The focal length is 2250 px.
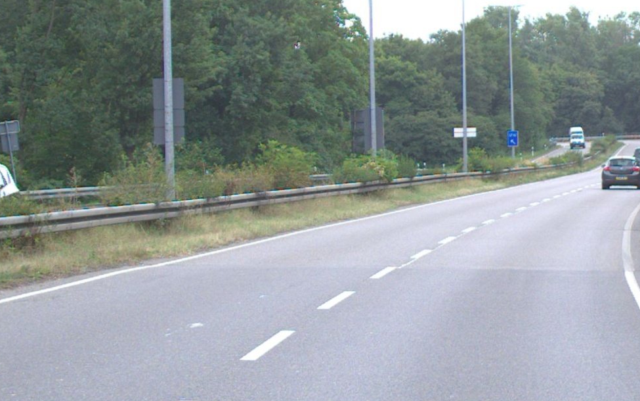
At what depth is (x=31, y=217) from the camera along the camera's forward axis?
106 feet

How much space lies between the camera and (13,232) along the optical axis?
31499 mm

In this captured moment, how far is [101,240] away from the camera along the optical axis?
1413 inches

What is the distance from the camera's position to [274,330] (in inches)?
814

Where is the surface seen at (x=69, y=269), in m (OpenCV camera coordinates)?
(-3.14, 0.86, 28.45)

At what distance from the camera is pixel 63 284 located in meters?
27.3

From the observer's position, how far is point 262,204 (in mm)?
49456

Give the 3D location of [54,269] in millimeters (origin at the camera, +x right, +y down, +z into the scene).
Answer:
(-3319, 857, 28353)

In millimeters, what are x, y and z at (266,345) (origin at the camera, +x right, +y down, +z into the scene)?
(-447, 1206, 18961)

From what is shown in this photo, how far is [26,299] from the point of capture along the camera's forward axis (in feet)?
80.5

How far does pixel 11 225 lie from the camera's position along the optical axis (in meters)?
31.4

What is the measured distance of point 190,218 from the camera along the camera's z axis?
42.9m
